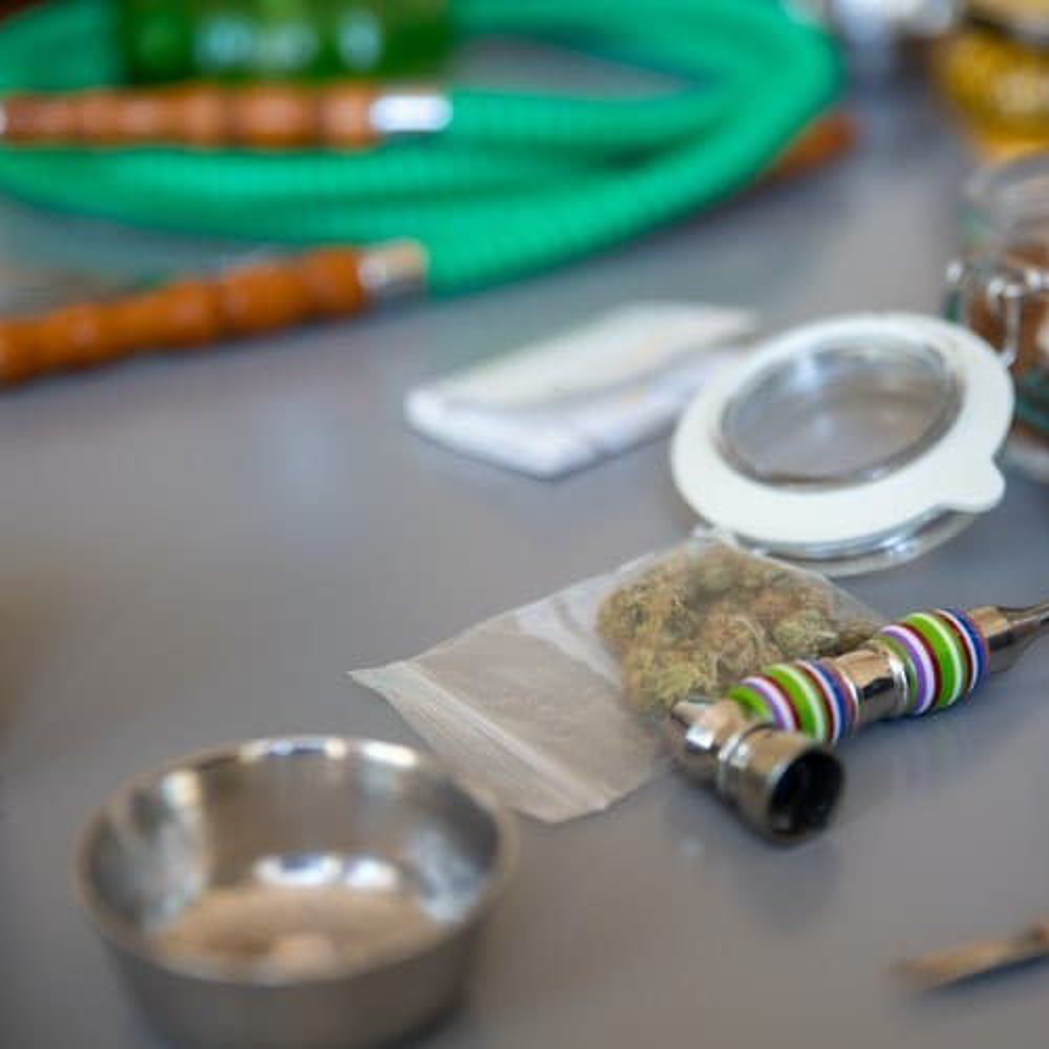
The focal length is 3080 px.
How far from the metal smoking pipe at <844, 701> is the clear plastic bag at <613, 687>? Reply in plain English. The distance separating the clear plastic bag at <613, 687> and the metal smoking pipe at <844, 701> is roughly 2.1 inches.
